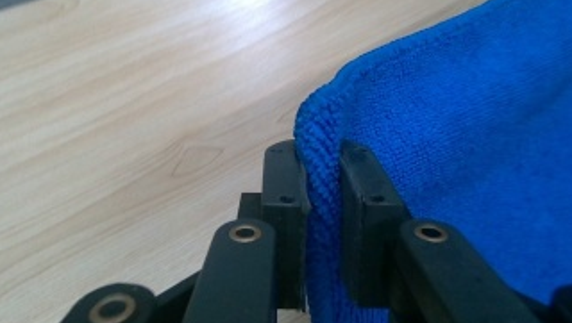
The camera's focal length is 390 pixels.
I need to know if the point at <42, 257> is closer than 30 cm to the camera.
yes
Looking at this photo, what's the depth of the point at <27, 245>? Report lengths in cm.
The camera is 18.2 cm from the point at <27, 245>.
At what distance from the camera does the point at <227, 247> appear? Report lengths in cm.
The depth is 6.7 cm.
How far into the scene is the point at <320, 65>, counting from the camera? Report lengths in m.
The depth is 0.263 m.
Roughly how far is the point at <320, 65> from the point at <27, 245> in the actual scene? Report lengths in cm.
approx 19.8 cm
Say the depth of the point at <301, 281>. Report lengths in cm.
The point at <301, 281> sits about 8.1 cm away.
